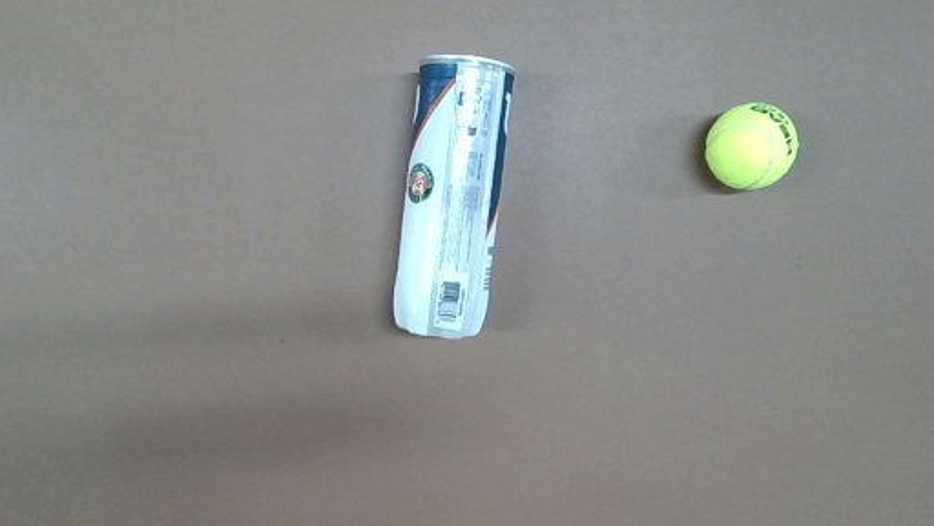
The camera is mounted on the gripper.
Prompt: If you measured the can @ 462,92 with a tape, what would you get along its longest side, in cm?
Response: It measures roughly 20.5 cm.

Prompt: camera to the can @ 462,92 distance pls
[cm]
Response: Looks like 50.4 cm.

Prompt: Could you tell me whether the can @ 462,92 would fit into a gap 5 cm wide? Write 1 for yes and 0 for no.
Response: 0

